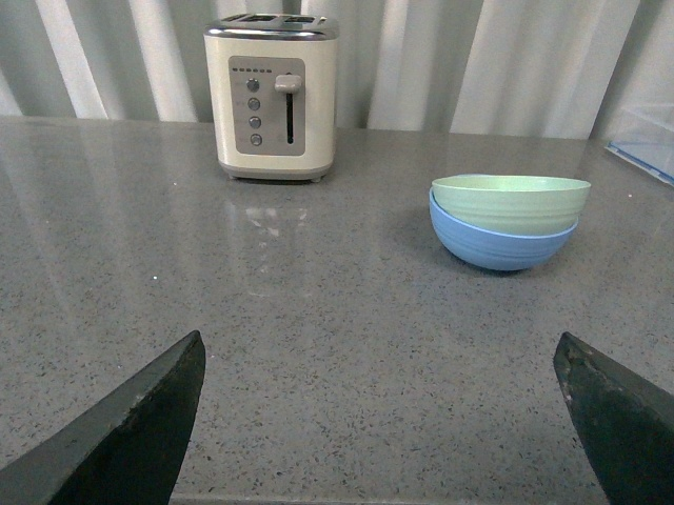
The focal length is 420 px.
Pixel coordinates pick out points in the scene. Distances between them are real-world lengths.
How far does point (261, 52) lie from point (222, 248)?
0.218 metres

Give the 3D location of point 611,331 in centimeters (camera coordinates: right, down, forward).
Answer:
(21.9, 5.8, 33.2)

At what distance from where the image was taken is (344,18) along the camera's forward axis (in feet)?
2.269

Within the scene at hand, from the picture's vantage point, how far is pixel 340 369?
0.943 ft

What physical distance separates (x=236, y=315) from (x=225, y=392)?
0.251 ft

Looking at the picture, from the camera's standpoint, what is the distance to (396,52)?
708mm

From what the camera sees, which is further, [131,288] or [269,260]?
[269,260]

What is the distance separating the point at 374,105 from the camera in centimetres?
76.7

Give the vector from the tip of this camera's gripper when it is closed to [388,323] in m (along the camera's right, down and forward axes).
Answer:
(0.031, 0.029, 0.227)

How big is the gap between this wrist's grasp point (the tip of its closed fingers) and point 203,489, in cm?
16.9

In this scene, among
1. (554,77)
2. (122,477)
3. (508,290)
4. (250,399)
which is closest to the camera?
(122,477)

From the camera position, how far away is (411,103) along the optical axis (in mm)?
767

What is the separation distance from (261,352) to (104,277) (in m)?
0.173

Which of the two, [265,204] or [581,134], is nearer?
[265,204]

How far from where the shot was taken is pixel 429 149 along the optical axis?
2.298 ft

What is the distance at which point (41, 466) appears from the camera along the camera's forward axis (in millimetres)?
60

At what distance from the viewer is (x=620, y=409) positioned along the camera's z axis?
80mm

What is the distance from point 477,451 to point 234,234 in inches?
12.05

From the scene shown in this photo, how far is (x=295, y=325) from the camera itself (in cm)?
32.4

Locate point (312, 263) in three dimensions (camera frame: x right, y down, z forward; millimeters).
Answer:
(-23, 5, 398)

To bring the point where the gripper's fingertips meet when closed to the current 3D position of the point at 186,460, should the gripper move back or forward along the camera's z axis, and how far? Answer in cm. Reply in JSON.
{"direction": "forward", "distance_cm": 12.6}

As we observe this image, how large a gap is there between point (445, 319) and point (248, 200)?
0.286 meters

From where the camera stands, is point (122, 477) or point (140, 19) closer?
point (122, 477)

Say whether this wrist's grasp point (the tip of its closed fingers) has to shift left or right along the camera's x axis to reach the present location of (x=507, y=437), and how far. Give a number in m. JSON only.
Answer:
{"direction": "right", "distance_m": 0.092}

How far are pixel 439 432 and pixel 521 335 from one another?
120mm

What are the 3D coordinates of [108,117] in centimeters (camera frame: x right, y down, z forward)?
(-41.8, -26.0, 76.5)

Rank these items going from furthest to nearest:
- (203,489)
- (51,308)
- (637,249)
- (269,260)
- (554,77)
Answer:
1. (554,77)
2. (637,249)
3. (269,260)
4. (51,308)
5. (203,489)
